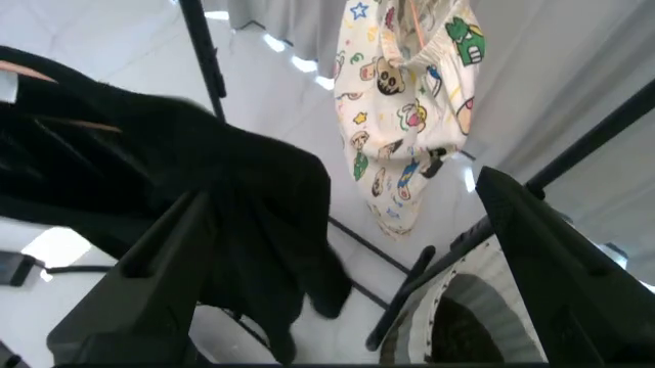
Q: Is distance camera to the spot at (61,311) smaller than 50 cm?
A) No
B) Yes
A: A) No
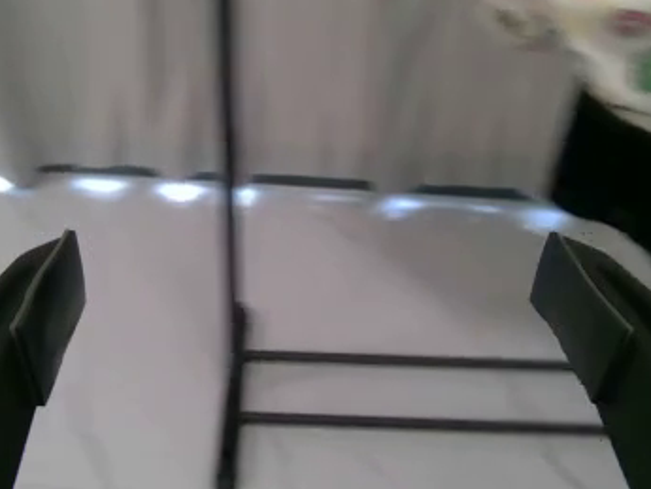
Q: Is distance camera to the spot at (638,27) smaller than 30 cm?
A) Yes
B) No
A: B) No
